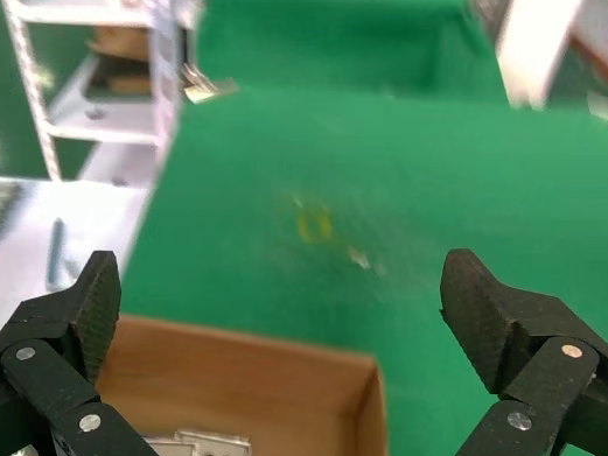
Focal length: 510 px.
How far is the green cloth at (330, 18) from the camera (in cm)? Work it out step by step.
Actual span: about 60.5 cm
Opposite edges: (206, 9), (481, 30)
Span in the image = sqrt((481 - 206)^2 + (30 - 9)^2) = 276 px
Depth = focal length * actual span / span in the image = 510 * 60.5 / 276 = 111.8 cm
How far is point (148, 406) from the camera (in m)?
0.325
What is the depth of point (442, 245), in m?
0.439
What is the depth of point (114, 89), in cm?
164.1
